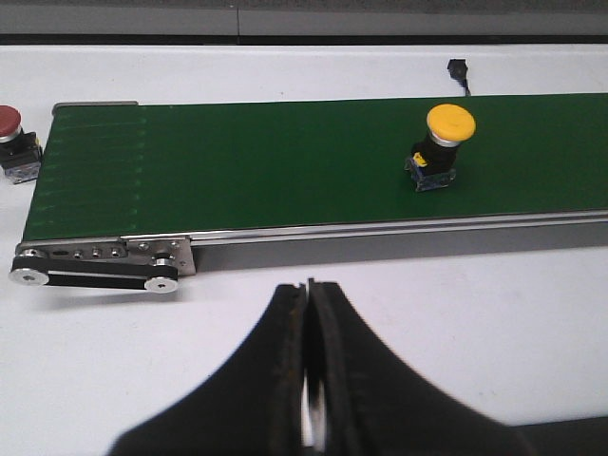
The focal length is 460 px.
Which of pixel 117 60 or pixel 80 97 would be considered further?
pixel 117 60

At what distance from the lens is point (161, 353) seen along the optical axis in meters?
0.39

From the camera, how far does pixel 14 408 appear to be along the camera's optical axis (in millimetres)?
358

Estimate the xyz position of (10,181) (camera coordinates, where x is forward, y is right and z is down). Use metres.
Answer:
(0.474, -0.296, -0.025)

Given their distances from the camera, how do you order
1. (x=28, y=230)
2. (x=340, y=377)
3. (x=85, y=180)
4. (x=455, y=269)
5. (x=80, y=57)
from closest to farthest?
1. (x=340, y=377)
2. (x=28, y=230)
3. (x=85, y=180)
4. (x=455, y=269)
5. (x=80, y=57)

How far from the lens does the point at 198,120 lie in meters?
0.45

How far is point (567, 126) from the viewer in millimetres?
472

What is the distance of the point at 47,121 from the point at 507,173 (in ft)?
1.59

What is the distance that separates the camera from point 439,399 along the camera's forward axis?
68 mm

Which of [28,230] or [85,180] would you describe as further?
[85,180]

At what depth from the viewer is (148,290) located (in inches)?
15.34

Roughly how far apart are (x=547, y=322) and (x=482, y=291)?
0.06m

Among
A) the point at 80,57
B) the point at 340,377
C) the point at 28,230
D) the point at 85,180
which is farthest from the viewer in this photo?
the point at 80,57

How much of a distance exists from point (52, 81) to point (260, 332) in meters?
0.57

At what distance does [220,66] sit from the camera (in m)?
0.59

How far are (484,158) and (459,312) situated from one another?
0.479ft

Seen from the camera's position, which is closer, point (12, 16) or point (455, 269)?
point (455, 269)

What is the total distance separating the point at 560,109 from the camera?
19.12 inches

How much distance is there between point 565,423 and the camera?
0.38 metres

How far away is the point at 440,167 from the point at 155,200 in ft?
0.80

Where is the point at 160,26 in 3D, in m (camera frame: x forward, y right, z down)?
(0.602, -0.186, -0.232)

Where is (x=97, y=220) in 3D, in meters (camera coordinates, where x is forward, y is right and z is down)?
(0.378, -0.167, 0.011)

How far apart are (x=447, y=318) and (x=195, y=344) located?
226 mm
